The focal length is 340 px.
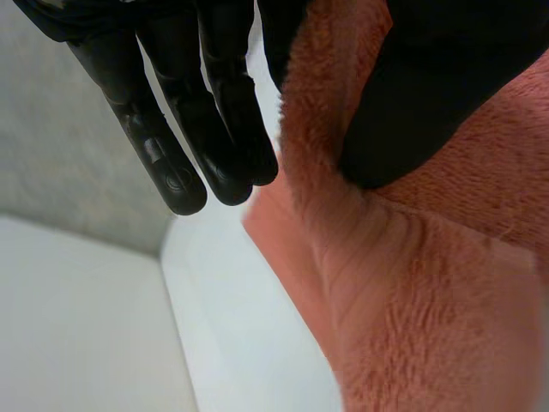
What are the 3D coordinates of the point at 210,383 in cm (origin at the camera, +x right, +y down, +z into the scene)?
(-6.3, 17.0, 32.6)

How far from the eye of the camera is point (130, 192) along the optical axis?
0.604 metres

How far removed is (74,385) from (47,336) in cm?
7.0

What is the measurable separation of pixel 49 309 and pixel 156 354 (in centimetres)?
13.3

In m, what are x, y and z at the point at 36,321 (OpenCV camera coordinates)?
(-0.258, 0.122, 0.360)

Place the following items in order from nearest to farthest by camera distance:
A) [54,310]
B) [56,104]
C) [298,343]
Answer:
[298,343] → [54,310] → [56,104]

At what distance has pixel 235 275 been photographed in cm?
35.5

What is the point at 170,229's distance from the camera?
0.632 metres

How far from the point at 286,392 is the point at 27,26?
58.4 cm

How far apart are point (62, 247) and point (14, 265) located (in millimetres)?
91

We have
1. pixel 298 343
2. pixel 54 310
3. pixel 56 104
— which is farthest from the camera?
pixel 56 104

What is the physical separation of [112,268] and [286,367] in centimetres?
38.7

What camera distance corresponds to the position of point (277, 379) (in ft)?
0.809

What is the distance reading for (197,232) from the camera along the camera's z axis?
19.62 inches

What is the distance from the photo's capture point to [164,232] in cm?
65.0

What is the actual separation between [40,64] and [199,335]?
458 mm

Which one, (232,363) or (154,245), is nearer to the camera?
(232,363)

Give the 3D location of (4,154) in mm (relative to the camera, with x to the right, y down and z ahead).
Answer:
(-416, -83, 513)

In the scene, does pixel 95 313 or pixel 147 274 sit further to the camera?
pixel 147 274

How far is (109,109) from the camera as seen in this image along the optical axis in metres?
0.550

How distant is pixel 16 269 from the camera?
0.428 m

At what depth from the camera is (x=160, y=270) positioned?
22.95 inches

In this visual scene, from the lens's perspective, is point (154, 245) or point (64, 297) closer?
point (64, 297)
